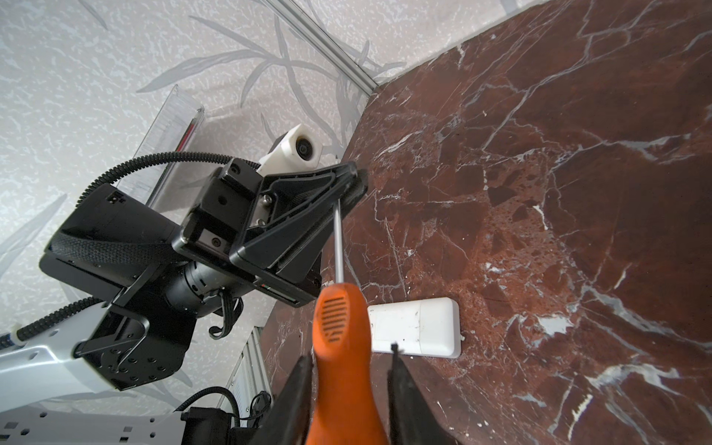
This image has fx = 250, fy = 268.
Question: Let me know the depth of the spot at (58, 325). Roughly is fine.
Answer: roughly 8 inches

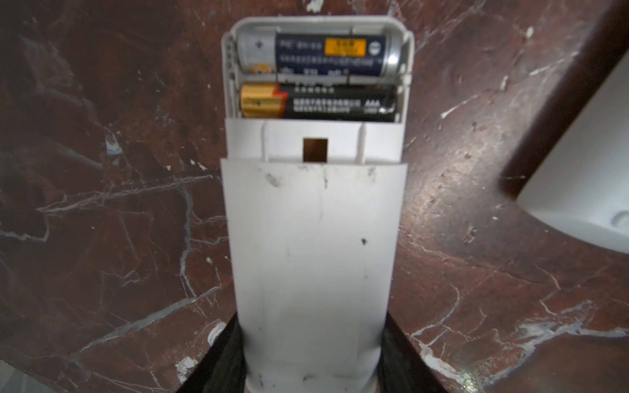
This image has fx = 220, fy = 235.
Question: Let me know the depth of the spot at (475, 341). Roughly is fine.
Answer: roughly 5 inches

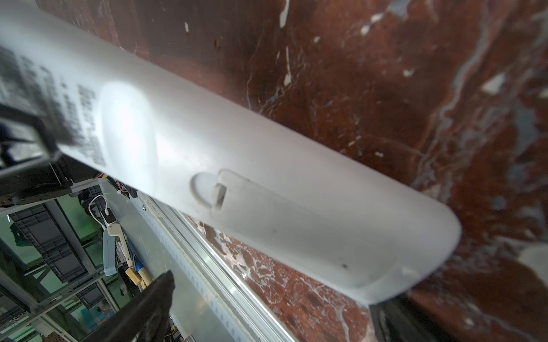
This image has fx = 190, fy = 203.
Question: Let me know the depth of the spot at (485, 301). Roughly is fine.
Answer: roughly 3 inches

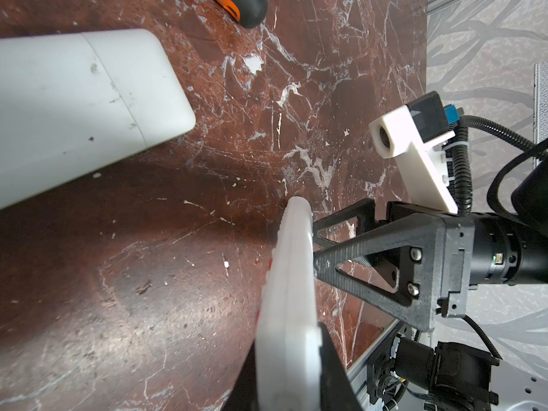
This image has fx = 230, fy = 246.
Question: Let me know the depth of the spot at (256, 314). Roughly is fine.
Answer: roughly 8 inches

